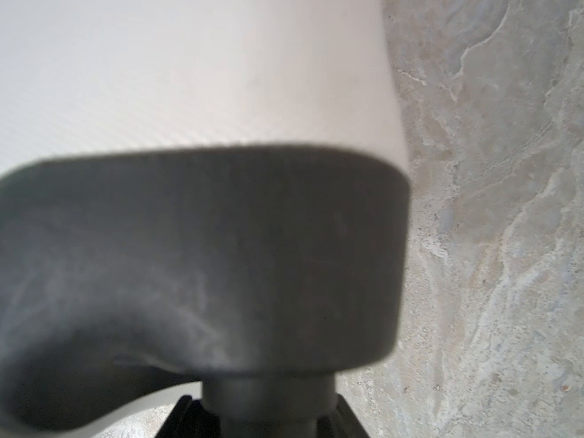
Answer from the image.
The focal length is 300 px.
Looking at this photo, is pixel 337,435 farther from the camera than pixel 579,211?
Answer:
no
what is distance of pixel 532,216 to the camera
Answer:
256 mm
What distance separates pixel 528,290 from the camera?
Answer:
246 mm
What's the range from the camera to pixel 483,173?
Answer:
263 mm
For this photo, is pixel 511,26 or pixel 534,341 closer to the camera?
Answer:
pixel 534,341
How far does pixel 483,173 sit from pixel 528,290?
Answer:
89 mm
